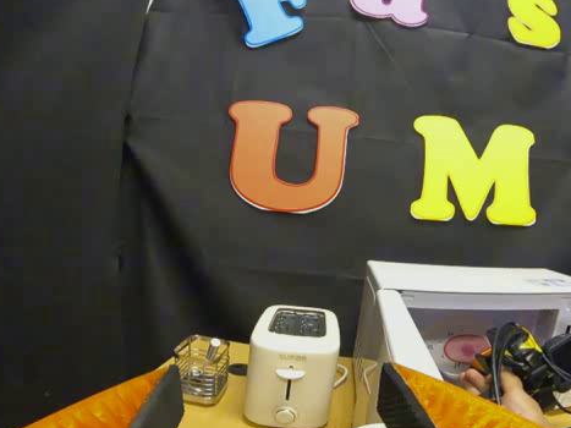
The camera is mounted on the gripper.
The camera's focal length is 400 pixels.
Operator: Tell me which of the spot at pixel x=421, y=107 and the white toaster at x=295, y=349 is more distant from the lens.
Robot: the spot at pixel x=421, y=107
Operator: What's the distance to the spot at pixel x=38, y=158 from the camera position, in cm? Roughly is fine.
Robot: 66 centimeters
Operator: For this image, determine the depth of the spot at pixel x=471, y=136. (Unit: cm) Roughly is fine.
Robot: 87 centimeters
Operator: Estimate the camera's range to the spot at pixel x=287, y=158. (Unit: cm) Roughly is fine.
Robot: 90 centimeters
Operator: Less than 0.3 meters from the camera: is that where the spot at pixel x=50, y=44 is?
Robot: no
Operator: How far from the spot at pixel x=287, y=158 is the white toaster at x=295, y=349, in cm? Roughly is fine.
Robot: 55 centimeters
